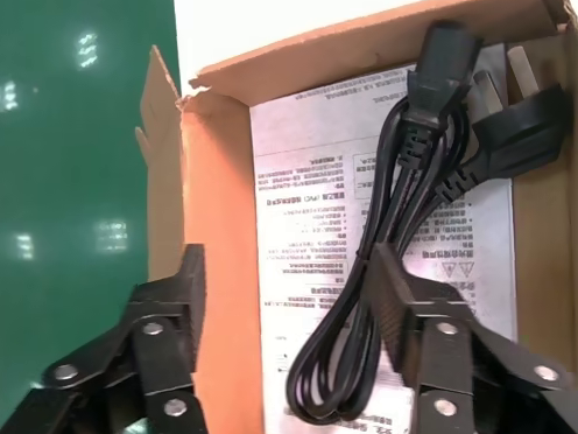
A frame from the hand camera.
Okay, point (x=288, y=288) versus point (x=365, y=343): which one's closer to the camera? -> point (x=365, y=343)
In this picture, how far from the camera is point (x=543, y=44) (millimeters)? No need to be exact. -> 211mm
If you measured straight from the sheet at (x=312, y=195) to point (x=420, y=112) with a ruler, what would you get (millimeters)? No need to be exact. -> 80mm
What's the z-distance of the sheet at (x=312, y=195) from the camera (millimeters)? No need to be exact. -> 268mm
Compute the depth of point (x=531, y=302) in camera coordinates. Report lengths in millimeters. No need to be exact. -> 213mm
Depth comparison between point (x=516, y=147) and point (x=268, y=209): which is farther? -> point (x=268, y=209)
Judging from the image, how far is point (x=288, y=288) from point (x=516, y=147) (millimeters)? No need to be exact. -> 134mm
